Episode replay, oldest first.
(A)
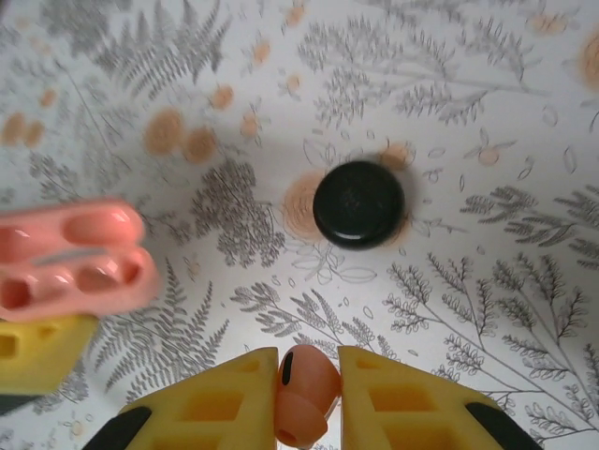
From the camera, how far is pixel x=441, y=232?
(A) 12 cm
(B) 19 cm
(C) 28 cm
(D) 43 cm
(B) 19 cm
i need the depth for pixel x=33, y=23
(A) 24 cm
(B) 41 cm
(B) 41 cm
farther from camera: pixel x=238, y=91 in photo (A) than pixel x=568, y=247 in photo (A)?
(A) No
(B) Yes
(B) Yes
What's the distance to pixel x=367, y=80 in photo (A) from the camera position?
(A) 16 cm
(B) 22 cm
(B) 22 cm
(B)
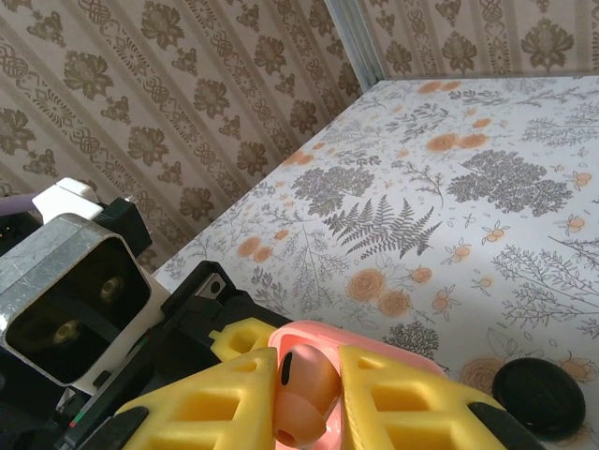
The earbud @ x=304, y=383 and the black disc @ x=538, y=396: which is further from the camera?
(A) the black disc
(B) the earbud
(A) the black disc
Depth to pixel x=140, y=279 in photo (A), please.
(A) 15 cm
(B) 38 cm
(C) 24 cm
(A) 15 cm
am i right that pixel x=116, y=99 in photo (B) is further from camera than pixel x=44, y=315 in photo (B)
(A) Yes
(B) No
(A) Yes
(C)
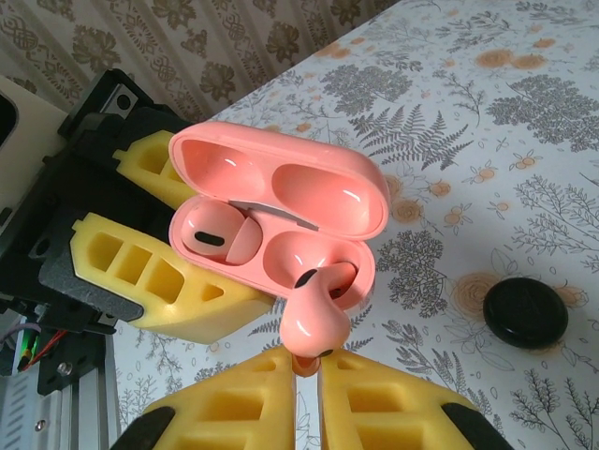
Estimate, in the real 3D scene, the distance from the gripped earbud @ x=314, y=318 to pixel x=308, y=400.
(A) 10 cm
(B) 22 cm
(B) 22 cm
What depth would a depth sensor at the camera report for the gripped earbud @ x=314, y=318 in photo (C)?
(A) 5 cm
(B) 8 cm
(B) 8 cm
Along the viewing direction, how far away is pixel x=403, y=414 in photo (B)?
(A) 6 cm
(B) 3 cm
(A) 6 cm
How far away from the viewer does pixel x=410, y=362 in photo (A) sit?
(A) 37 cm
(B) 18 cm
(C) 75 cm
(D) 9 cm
(B) 18 cm
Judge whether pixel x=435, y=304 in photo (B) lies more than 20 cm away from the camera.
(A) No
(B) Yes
(B) Yes
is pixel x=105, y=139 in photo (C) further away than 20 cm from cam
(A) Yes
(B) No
(B) No
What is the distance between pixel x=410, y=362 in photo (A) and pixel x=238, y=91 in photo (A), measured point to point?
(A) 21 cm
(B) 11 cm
(A) 21 cm
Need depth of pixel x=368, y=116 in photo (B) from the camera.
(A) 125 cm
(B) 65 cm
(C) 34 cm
(B) 65 cm
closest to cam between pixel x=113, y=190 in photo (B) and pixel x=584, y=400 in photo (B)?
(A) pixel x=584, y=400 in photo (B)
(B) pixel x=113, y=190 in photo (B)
(A) pixel x=584, y=400 in photo (B)
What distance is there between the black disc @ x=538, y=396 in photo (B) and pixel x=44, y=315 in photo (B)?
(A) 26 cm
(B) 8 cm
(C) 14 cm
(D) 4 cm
(A) 26 cm
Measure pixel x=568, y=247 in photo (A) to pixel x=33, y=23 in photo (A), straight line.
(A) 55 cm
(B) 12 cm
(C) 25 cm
(A) 55 cm
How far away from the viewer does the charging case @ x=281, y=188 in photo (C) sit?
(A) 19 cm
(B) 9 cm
(B) 9 cm
